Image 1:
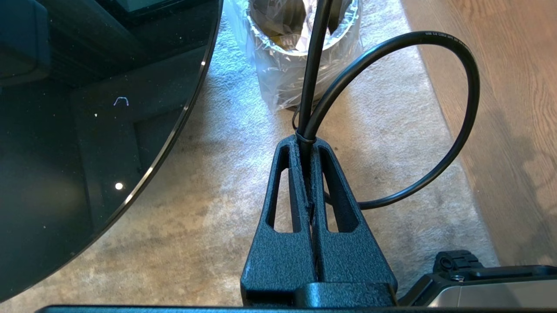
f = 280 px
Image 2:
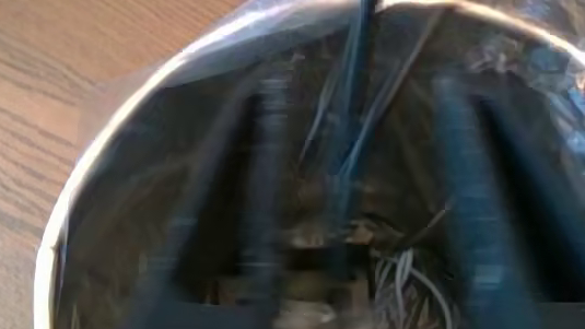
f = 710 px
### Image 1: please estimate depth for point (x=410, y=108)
74.3 cm

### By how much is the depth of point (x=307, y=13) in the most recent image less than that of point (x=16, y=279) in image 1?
14.0 cm

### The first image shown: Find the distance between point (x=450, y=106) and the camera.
73.7 cm

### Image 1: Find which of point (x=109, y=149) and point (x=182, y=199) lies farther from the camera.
point (x=182, y=199)

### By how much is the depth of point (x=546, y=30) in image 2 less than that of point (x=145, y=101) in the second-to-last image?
15.5 cm

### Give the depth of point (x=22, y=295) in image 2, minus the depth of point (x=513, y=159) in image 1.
-21.8 cm

